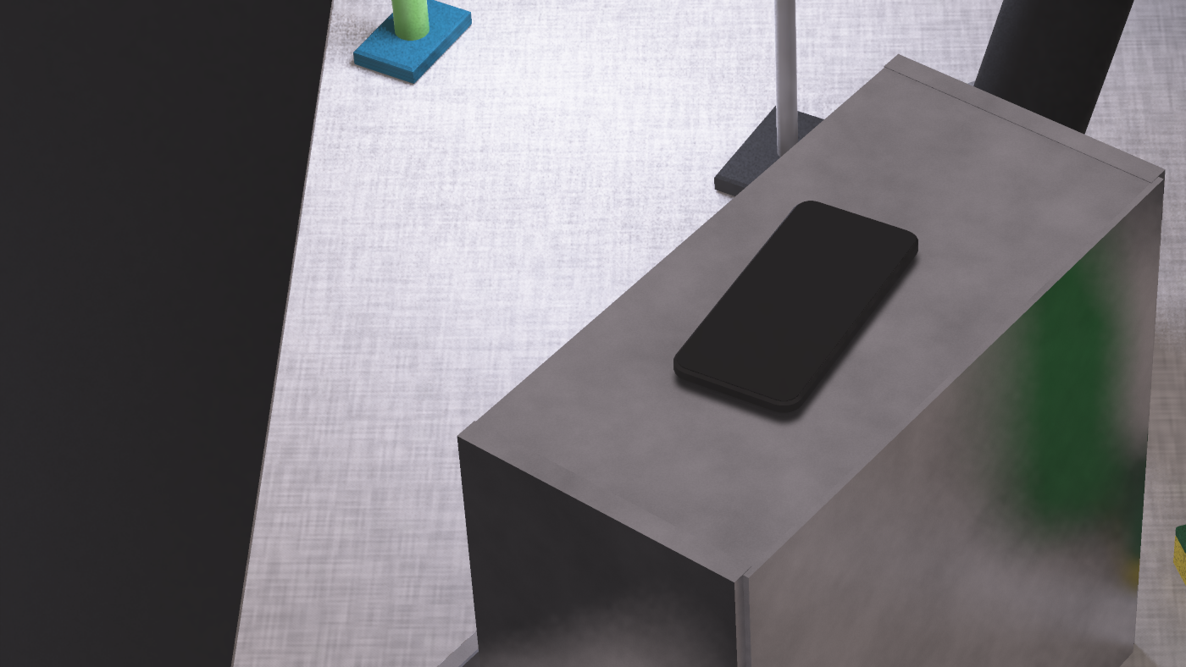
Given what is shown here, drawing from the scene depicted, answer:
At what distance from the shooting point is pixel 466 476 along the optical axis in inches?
79.31

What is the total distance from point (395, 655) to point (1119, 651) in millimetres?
450

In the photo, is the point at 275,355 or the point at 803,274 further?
the point at 275,355

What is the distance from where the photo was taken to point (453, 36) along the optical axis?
286.7cm

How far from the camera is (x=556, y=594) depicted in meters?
2.022

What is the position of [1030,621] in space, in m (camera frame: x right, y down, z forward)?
(0.254, 0.167, 2.227)

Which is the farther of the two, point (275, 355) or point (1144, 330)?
point (275, 355)

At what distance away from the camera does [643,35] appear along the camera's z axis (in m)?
2.869

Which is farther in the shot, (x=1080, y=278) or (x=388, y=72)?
(x=388, y=72)

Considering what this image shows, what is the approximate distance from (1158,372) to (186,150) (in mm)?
1500

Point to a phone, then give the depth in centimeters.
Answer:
(795, 306), 204.8 centimeters

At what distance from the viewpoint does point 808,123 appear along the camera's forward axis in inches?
108.59

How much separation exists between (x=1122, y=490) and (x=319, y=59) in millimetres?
1810

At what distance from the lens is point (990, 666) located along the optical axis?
2206mm

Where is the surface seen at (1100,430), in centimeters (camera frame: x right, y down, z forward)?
(29.0, 5.5, 219.6)

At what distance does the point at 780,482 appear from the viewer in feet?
6.434

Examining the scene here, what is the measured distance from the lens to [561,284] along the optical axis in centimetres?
266.3

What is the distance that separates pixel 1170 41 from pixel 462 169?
534 millimetres
